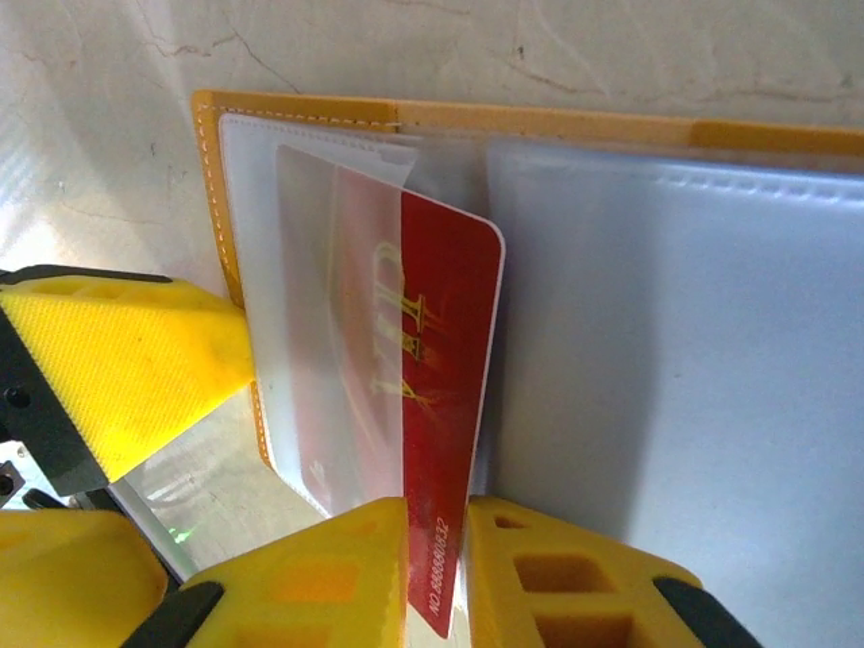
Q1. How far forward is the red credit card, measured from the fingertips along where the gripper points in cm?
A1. ~0.6cm

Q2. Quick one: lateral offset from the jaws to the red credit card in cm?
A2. 0.3cm to the left

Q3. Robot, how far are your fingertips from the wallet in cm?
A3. ~5.8cm

